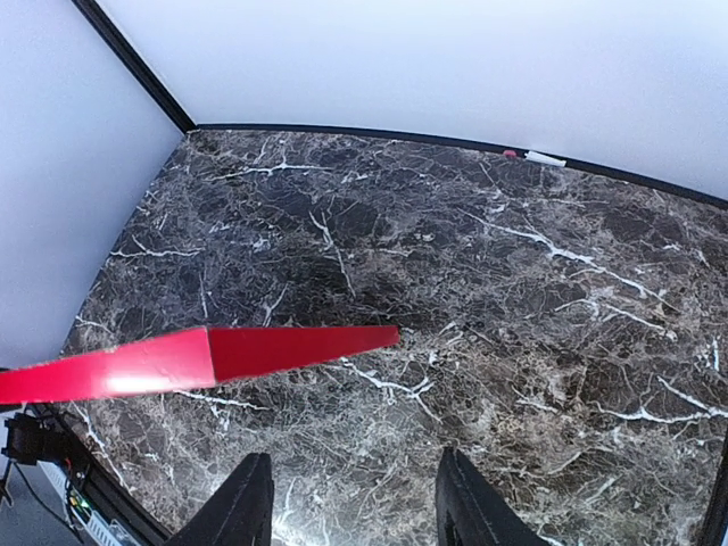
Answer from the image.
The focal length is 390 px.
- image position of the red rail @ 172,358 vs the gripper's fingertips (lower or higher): Higher.
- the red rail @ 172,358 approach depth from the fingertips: 4.5 centimetres.
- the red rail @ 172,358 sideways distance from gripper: Left by 6.9 centimetres.
